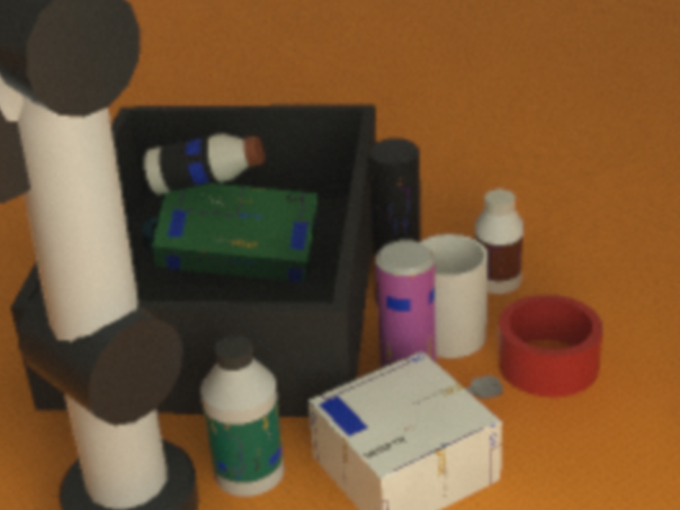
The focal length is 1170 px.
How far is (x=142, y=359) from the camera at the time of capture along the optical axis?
0.861m

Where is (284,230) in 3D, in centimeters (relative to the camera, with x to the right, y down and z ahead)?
(-5.9, -2.6, 123.9)

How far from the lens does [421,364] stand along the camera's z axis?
1024 millimetres

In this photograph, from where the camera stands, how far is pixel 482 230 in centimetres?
118.6

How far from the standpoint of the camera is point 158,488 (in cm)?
95.0

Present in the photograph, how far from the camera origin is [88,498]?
37.39 inches

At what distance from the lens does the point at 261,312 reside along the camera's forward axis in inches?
39.76

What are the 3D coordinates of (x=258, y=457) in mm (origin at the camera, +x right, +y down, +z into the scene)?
(-68, 168, 973)

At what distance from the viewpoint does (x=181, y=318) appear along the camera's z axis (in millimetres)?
1021

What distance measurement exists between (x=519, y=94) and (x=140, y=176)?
0.542m

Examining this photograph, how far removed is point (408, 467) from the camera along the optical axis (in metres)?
0.922

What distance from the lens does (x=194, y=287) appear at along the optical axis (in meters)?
1.250

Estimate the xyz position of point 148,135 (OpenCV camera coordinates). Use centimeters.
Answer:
(-22.7, -14.1, 136.7)
